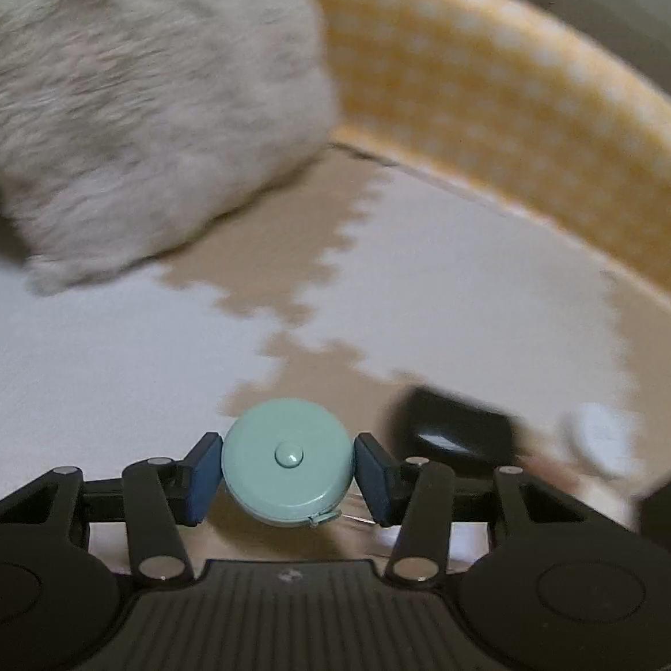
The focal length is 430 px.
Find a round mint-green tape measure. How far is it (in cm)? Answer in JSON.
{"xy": [288, 454], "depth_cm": 13.8}
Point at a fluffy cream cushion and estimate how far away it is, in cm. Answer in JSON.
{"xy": [134, 76], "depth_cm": 20.2}
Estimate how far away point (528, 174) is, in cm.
38.8
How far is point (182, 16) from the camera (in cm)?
20.1
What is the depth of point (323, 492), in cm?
13.2
